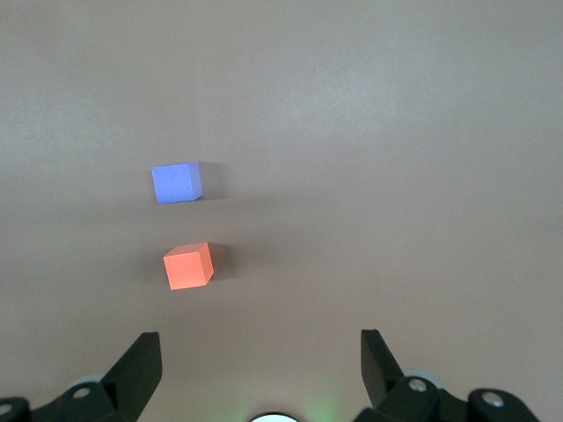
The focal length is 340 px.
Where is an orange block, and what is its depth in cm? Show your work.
Position in the image: (188, 264)
Edge pixels: (166, 270), (211, 262)
Size in the image = √((211 − 166)² + (270 − 262)²) = 46 px
Real size ≈ 7.7 cm
Distance from the camera = focal length × real size / size in the image = 340 × 7.7 / 46 = 56.9 cm
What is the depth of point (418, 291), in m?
0.634
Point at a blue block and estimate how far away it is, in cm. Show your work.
Position in the image: (177, 180)
Edge pixels: (153, 186), (200, 180)
Size in the image = √((200 − 153)² + (186 − 180)²) = 47 px
Real size ≈ 7.4 cm
Distance from the camera = focal length × real size / size in the image = 340 × 7.4 / 47 = 53.5 cm
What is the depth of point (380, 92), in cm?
56.3
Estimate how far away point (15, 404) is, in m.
0.097
